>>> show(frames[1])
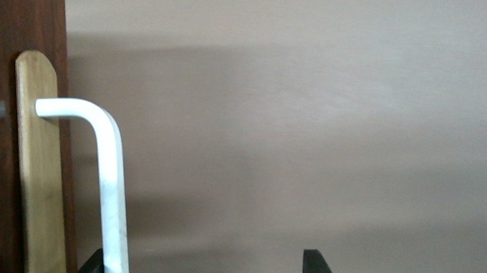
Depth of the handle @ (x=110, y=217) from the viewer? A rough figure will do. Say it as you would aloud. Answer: One hundred thirty millimetres
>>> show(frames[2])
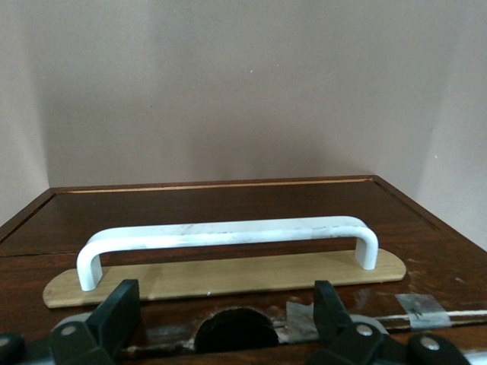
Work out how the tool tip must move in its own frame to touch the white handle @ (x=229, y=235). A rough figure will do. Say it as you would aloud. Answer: Right by two millimetres; up by thirty-seven millimetres; back by six millimetres
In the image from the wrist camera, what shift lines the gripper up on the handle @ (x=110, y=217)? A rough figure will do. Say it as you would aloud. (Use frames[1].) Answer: Left by thirty-nine millimetres; up by thirty-six millimetres
